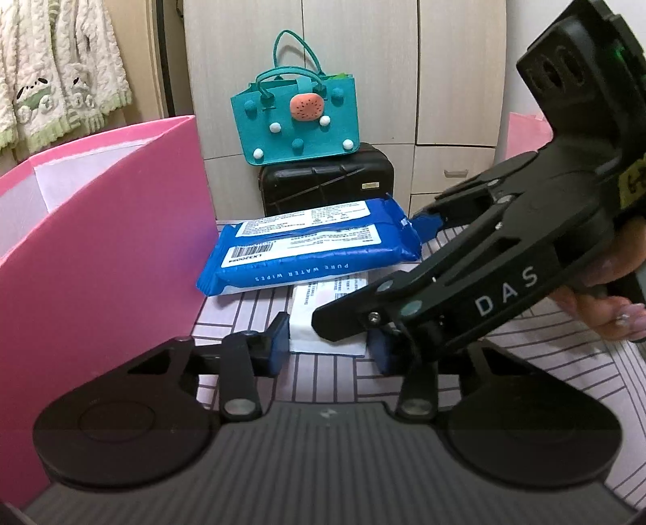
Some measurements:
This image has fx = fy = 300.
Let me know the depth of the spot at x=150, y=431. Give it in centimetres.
It's 4.1 cm away.
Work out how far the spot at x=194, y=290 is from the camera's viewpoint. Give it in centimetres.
16.5 cm, roughly.
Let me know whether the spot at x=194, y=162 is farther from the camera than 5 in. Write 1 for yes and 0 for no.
1
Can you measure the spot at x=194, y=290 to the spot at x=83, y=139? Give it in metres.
Close to 0.150 m.
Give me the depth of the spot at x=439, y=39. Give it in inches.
It's about 27.8 in away.
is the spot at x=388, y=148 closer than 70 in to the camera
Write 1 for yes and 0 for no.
1
